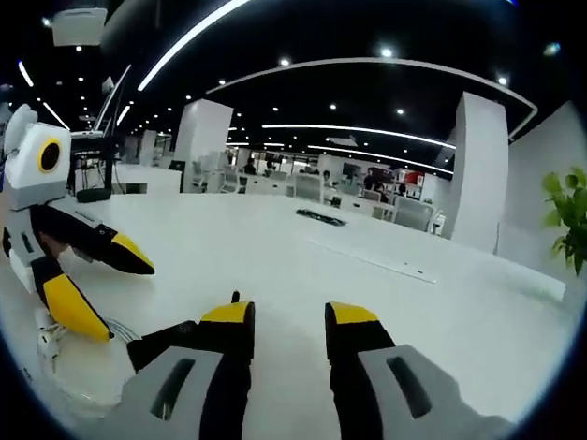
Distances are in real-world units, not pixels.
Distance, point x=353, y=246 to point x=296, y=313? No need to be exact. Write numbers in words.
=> Nine inches
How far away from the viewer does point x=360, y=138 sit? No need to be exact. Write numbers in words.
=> One hundred ninety-four inches
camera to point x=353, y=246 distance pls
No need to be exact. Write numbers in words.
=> Fourteen inches
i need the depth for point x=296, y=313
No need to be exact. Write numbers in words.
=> Six inches
